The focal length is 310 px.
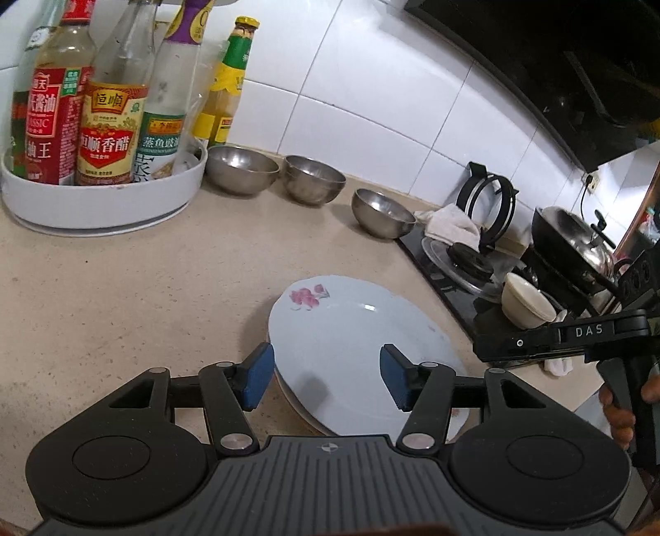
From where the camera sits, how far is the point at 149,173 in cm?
28.0

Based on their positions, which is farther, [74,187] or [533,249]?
[533,249]

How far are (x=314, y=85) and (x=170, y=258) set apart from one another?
1.372 ft

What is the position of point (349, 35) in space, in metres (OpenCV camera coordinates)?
(0.038, -0.443, 0.436)

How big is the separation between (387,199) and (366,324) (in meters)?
0.345

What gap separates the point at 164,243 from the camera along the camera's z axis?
0.286 meters

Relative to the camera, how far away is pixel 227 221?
0.367 m

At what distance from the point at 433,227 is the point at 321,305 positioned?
45.1 cm

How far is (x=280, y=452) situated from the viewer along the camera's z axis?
0.182 feet

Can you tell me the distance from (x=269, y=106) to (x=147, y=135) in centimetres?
30.0

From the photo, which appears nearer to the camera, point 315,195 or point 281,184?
point 315,195

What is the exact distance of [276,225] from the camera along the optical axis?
1.340 ft

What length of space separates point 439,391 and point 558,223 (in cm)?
81.9

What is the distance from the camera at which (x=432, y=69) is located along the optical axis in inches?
20.17

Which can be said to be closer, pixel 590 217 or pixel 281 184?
pixel 281 184

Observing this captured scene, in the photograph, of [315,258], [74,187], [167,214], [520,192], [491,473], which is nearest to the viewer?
[491,473]

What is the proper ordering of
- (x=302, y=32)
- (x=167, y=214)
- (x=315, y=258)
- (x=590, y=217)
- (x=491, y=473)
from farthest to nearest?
(x=590, y=217)
(x=302, y=32)
(x=315, y=258)
(x=167, y=214)
(x=491, y=473)

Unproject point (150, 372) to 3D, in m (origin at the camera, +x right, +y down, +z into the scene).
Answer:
(-0.060, 0.032, 0.088)

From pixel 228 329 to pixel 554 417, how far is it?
0.736ft

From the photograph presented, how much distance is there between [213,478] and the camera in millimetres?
46

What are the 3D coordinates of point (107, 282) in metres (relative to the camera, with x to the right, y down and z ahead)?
(-0.189, 0.005, 0.213)

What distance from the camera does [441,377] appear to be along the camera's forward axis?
3.66 inches

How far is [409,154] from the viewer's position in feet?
2.086
